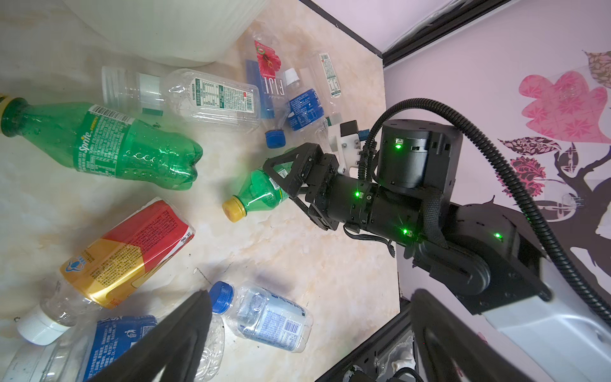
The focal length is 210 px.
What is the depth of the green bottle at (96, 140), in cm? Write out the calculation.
Real span ≈ 5.8 cm
Edge pixels: (88, 172), (105, 108)
Apparent span = √((105 − 88)² + (172 − 108)²) = 66 px
Distance = focal length × real span / apparent span = 210 × 5.8 / 66 = 18.5 cm
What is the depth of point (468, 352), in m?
0.060
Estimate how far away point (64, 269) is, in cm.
18.1
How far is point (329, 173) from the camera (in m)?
0.263
